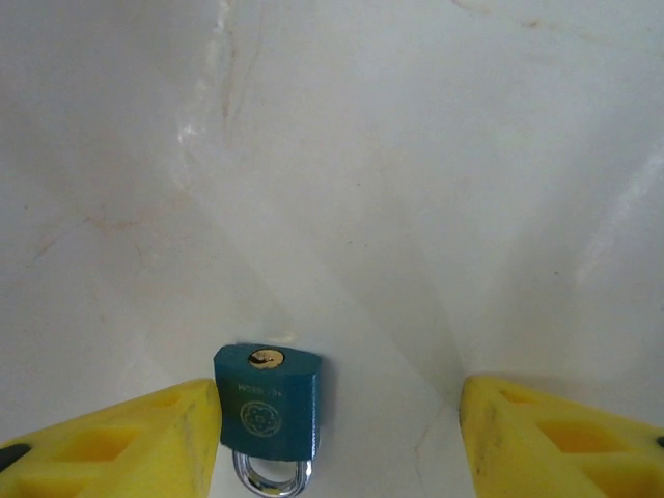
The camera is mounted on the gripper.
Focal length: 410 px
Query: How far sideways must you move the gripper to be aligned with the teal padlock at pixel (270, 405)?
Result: Left 0.6 inches.
